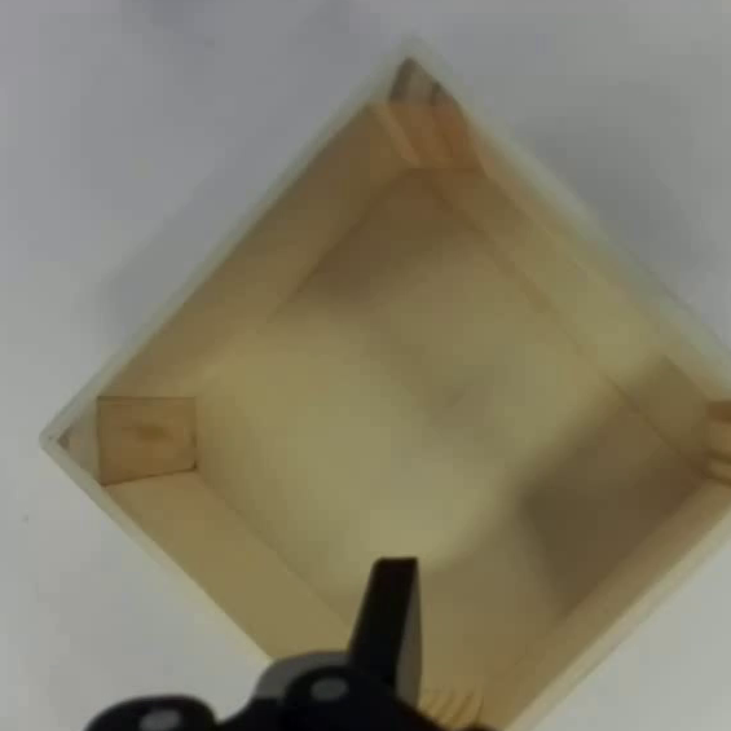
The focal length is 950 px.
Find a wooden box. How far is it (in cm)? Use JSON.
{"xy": [410, 366], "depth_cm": 27.3}
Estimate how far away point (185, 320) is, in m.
0.229
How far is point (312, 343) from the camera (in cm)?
27.4
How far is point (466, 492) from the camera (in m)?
0.274
